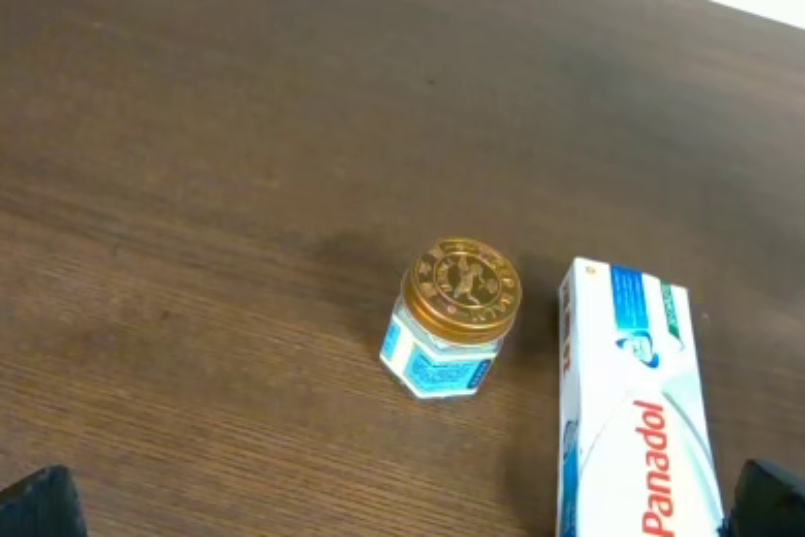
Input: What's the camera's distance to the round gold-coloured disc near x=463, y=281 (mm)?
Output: 225 mm.
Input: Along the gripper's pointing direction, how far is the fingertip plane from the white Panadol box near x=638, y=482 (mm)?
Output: 93 mm.
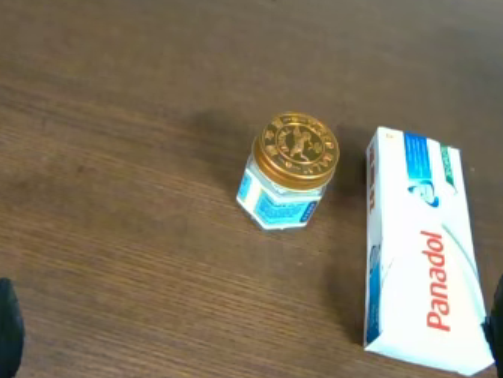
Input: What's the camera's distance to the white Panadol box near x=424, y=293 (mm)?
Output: 216 mm.
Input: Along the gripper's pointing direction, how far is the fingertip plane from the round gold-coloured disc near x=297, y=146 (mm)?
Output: 128 mm.
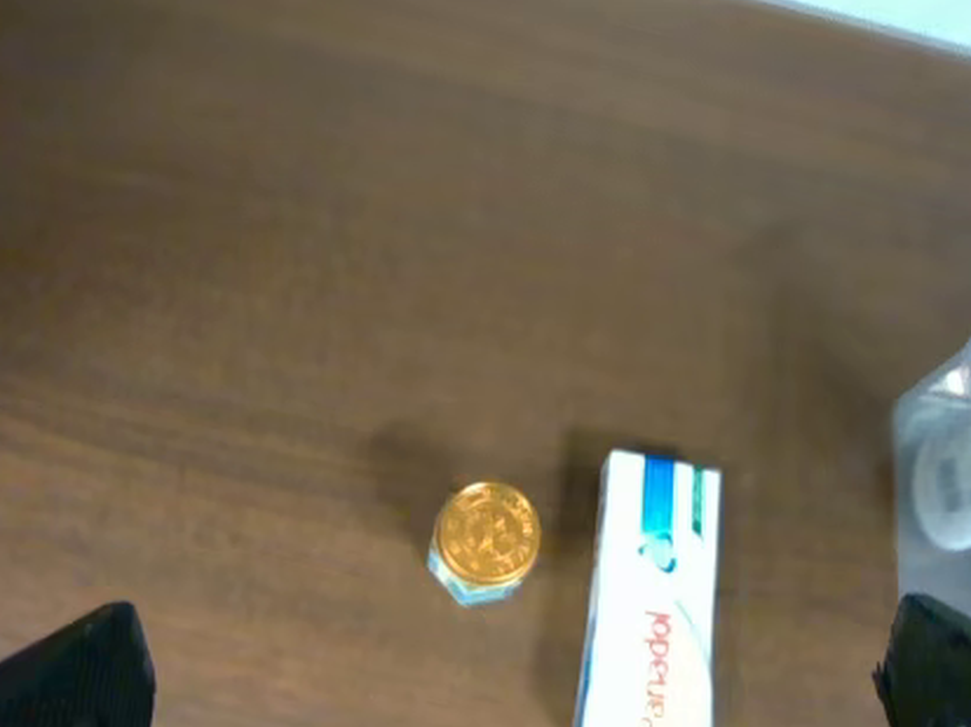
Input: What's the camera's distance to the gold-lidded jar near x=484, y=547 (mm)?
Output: 286 mm.
